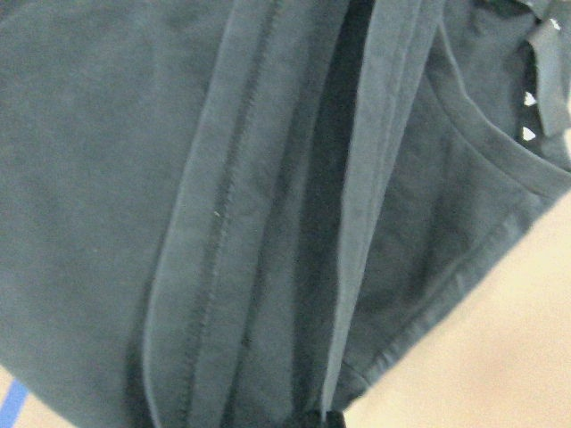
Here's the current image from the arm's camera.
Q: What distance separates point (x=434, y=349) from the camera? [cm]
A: Roughly 21.3 centimetres.
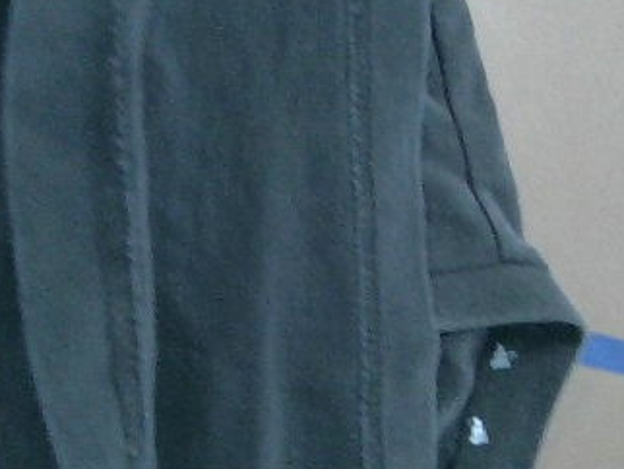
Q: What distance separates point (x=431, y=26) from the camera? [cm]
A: Roughly 23.7 centimetres.
